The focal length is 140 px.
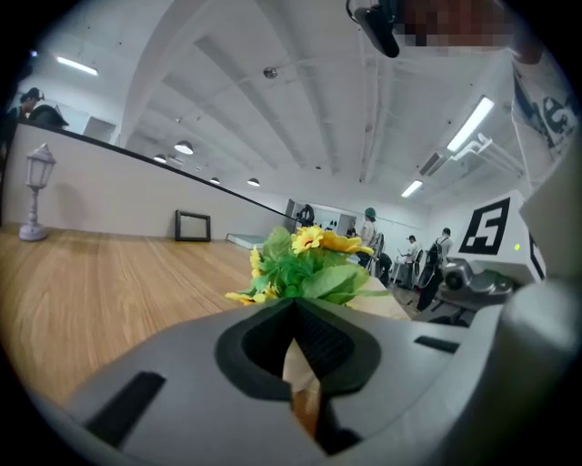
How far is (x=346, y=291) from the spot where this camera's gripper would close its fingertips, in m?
0.052

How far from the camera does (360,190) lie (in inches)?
199.34

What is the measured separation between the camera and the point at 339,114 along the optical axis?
248.6 centimetres

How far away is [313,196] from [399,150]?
350.4 centimetres

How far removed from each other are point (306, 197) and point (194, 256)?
5563mm

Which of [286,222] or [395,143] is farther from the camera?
[395,143]

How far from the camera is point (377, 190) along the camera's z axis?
4822 mm

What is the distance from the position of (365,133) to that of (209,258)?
12.235ft

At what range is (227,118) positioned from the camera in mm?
3178

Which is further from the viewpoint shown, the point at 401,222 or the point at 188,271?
the point at 401,222

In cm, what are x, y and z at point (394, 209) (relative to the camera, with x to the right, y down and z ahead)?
(402.9, -77.9, 462.1)

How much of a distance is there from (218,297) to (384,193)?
20.074 ft

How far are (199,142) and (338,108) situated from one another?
4.870 m

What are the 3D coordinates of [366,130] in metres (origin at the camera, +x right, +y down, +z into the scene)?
(1.673, -2.230, 2.459)

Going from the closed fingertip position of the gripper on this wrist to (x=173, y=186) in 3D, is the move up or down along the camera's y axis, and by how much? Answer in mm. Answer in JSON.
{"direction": "up", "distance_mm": 209}

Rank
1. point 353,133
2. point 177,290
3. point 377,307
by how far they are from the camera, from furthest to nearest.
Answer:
1. point 353,133
2. point 377,307
3. point 177,290

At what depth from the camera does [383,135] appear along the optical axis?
2.472 meters

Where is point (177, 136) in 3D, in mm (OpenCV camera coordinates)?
(-4093, -3373, 3488)

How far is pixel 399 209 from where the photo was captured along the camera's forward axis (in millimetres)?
4546

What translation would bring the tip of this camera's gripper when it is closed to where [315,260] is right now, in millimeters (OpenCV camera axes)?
(16, -22, 24)

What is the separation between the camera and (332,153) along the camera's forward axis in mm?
4122

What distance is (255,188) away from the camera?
6.121m

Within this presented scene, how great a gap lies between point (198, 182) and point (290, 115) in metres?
3.712

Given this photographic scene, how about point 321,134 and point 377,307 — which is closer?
point 377,307

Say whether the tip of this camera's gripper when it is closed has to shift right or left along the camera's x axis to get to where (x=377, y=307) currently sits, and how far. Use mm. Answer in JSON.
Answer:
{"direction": "right", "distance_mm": 239}

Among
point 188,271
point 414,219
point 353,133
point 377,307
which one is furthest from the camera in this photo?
point 414,219

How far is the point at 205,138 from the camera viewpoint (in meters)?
3.858
